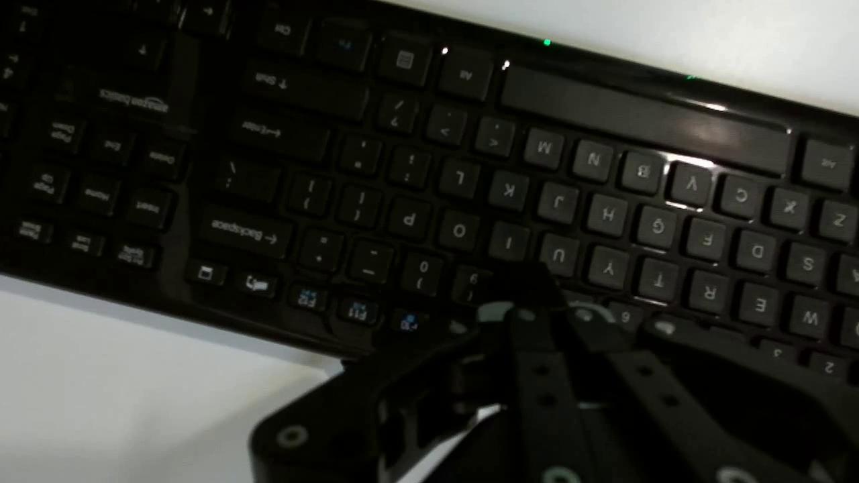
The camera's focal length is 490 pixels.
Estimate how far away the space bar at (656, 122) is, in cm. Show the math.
True span ~ 11.0 cm
Edge pixels: (504, 86), (788, 154)
Apparent span = sqrt((788 - 504)**2 + (154 - 86)**2) = 292 px
Depth = focal length * true span / apparent span = 490 * 11.0 / 292 = 18.5 cm
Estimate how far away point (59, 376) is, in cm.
19.6
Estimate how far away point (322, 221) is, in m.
0.18
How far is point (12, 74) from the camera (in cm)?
18.3
